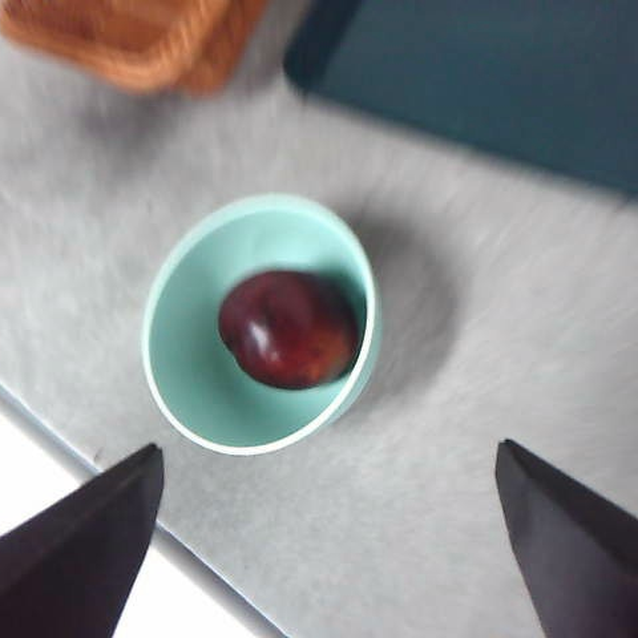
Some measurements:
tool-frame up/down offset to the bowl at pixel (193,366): 5.6 cm down
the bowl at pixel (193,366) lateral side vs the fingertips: left
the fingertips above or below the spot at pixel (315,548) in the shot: above
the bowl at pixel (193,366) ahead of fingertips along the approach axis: 15.9 cm
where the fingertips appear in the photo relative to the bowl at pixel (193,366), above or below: below
